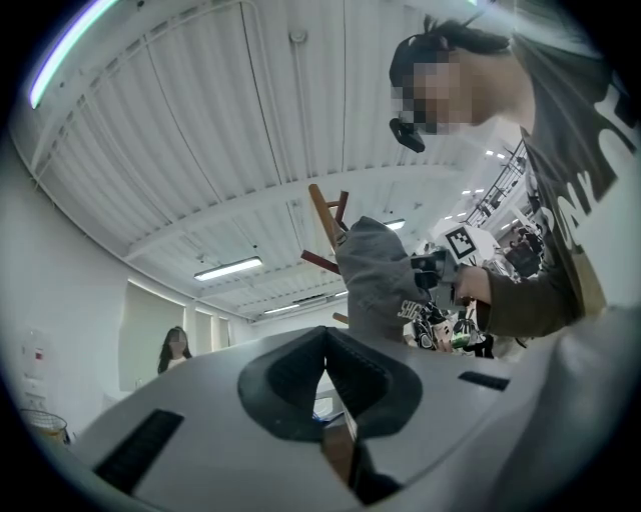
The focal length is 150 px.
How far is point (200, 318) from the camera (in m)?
2.899
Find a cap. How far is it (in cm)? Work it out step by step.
Location: (377, 281)
Opposite edges: (346, 286), (414, 273)
Apparent span = √((414 - 346)² + (286 - 273)²) = 69 px
Real span ≈ 8.9 cm
Distance from the camera = focal length × real span / apparent span = 150 × 8.9 / 69 = 19.3 cm
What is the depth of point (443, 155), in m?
1.657
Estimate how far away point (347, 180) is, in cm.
160.1
